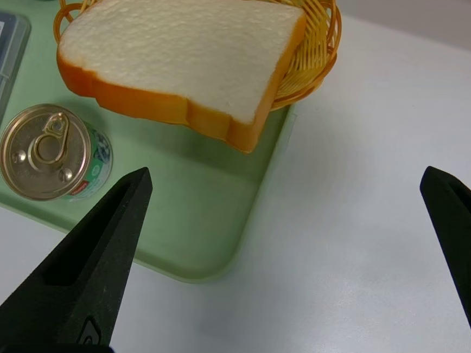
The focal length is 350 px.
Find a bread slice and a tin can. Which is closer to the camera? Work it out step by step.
Bread slice: at (178, 59), depth ≈ 19.3 cm
Tin can: at (55, 152), depth ≈ 23.6 cm
Compare the depths: 19.3 < 23.6
Closer: bread slice
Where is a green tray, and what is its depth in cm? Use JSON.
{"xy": [207, 177], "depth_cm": 26.0}
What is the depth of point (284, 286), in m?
0.25
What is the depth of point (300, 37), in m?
0.23
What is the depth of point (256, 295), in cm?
25.0
